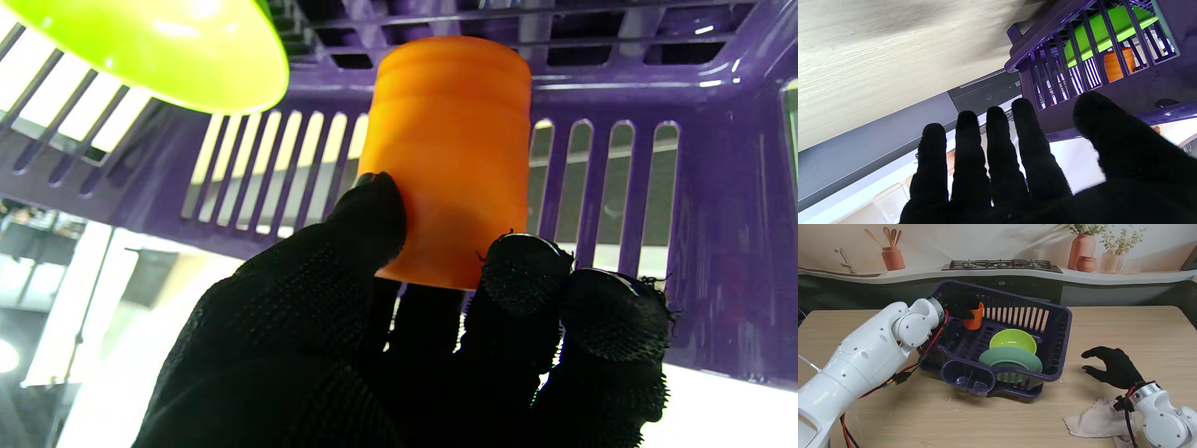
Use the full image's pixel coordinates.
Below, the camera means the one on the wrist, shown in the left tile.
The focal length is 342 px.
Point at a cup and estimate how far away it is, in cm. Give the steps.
Position in the image: (451, 156)
Edge pixels: (439, 287), (448, 36)
Size in the image = sqrt((448 - 439)**2 + (287 - 36)**2) = 251 px
Actual size ~ 9.2 cm
Depth = focal length * actual size / size in the image = 342 * 9.2 / 251 = 12.5 cm
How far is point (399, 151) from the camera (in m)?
0.123
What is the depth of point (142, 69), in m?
0.214
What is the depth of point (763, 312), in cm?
13.8
